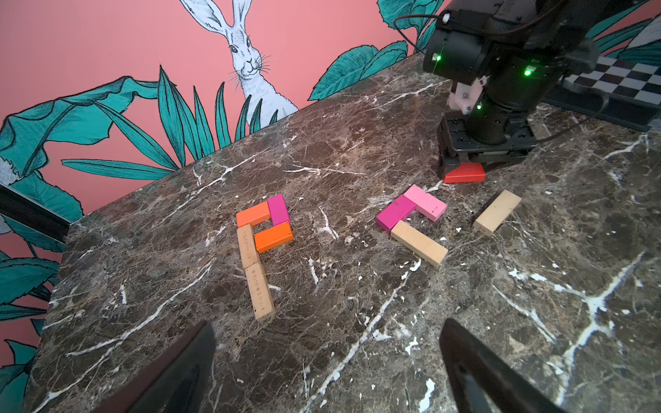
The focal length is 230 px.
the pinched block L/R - right
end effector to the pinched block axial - 11.6 inches
